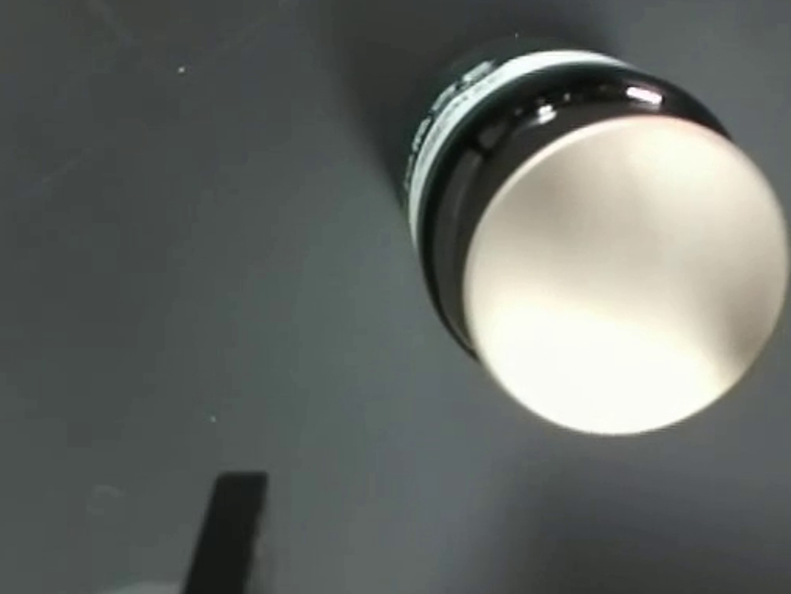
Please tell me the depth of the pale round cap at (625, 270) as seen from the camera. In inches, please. 7.3in.
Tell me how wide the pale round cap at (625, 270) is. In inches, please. 2.1in.
